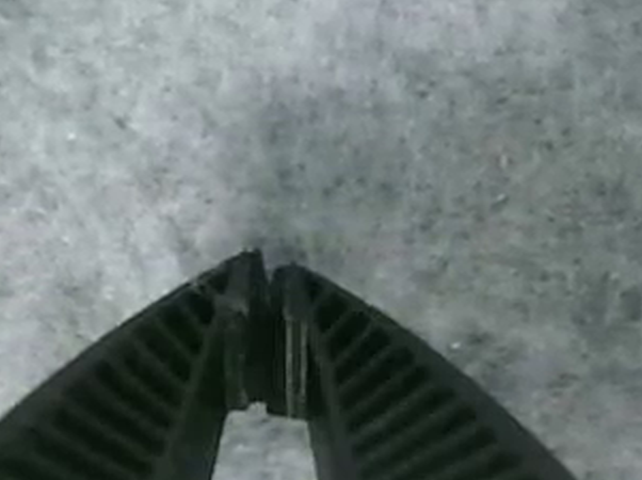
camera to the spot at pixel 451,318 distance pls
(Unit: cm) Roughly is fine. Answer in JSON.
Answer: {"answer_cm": 13}
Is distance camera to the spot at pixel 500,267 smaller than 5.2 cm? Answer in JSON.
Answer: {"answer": false}
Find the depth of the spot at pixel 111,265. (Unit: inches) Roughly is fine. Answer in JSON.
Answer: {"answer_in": 5}
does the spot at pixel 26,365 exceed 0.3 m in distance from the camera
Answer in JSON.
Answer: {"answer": false}
